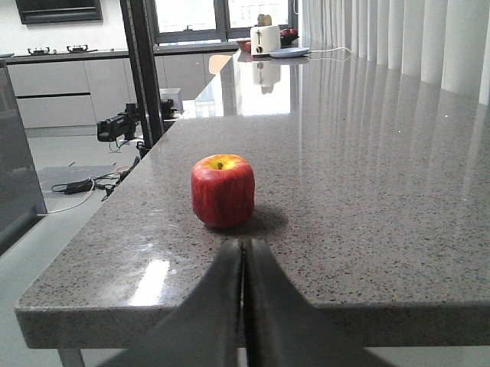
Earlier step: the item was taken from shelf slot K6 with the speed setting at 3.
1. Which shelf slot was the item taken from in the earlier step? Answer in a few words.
Slot K6.
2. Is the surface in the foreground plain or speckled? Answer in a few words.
It is speckled.
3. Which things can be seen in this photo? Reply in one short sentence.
A red apple-like object sits on a long counter, with a small white and red item at the far end and a black device off to the left.
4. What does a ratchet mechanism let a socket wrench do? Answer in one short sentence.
It lets the wrench turn a fastener in one direction while swinging back freely in the other.
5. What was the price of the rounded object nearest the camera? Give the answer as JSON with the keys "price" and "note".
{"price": null, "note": "The price can't be told from the photo."}
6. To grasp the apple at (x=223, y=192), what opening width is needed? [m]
Roughly 0.06 m
